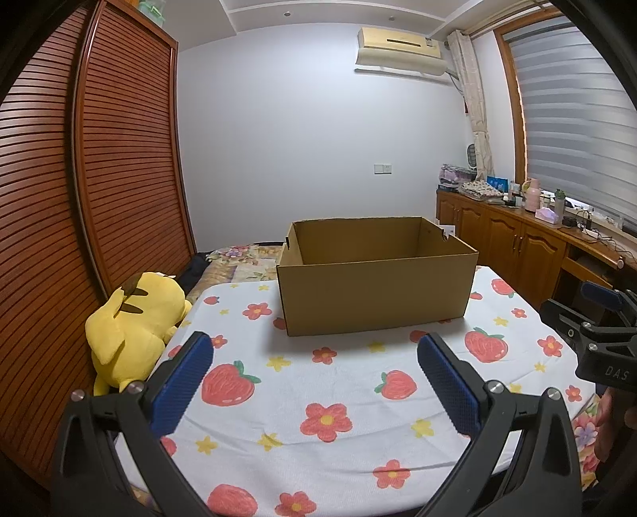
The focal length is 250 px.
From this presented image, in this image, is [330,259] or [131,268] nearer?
[330,259]

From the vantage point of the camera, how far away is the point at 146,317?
0.56 metres

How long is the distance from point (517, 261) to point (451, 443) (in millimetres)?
1557

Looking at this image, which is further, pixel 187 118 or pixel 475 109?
pixel 187 118

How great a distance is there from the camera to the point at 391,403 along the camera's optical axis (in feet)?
0.79

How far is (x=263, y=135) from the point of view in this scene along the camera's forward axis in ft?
6.19

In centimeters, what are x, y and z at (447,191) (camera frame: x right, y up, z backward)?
(124.3, 68.9, -202.2)

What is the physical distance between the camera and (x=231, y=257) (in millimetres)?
1331

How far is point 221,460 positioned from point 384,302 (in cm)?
29.6

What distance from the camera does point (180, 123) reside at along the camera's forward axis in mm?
1744

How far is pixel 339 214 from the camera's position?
2.23 m

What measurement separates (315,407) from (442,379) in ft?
0.69

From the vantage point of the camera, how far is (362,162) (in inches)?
80.66

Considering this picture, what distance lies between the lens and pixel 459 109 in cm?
182.3

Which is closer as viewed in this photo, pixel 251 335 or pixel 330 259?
pixel 251 335

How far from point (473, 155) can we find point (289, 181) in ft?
6.03

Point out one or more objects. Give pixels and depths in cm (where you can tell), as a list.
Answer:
- open brown cardboard box [376,296]: 33.7 cm
- yellow plush toy [135,318]: 53.5 cm
- slatted wooden wardrobe [80,199]

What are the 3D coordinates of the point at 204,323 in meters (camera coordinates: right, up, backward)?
(-0.202, -0.109, -0.400)
